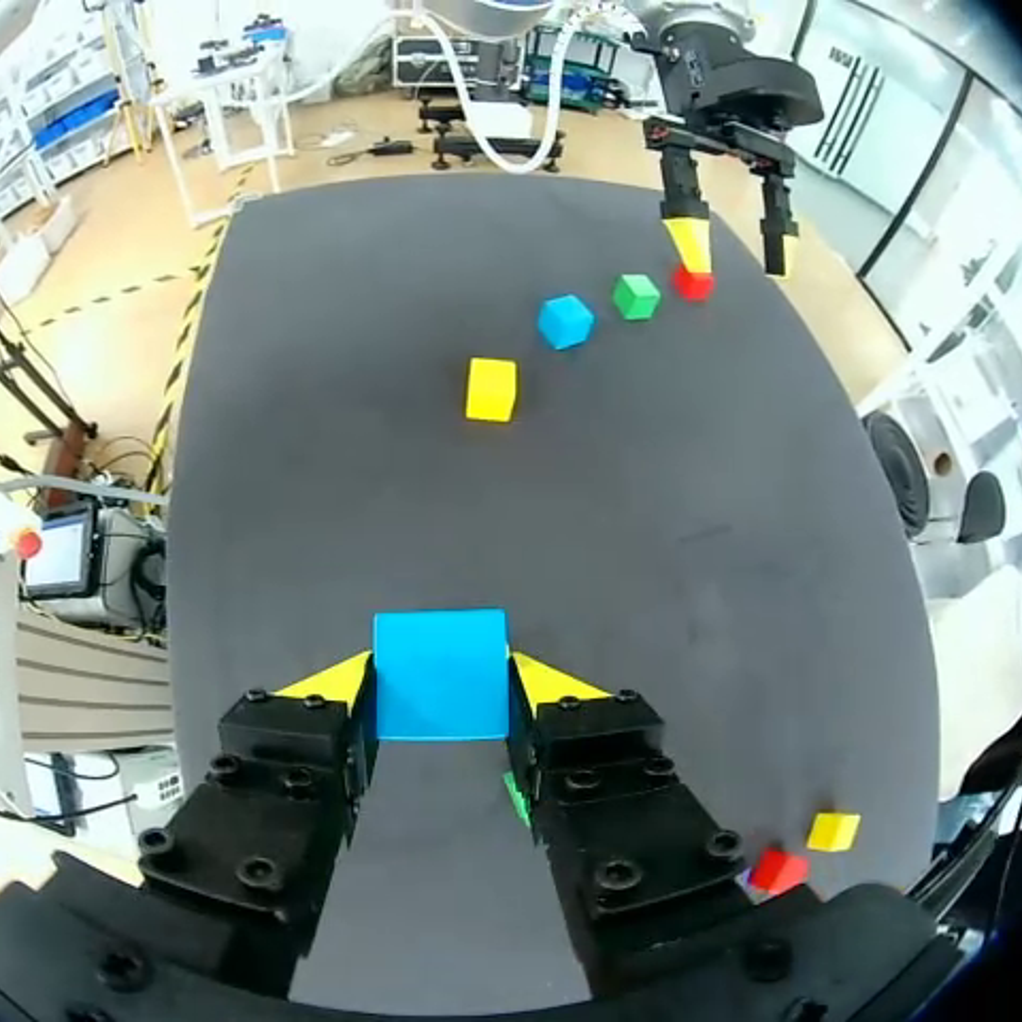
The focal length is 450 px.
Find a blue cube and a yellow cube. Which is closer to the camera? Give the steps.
Blue cube: at (565, 318), depth: about 32.4 cm
Yellow cube: at (490, 373), depth: about 29.2 cm
Depths: 29.2 < 32.4
Closer to the camera: yellow cube
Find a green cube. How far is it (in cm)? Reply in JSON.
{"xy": [637, 297], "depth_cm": 34.7}
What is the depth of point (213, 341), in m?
0.330
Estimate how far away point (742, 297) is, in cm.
41.4
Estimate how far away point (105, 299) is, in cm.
140.5
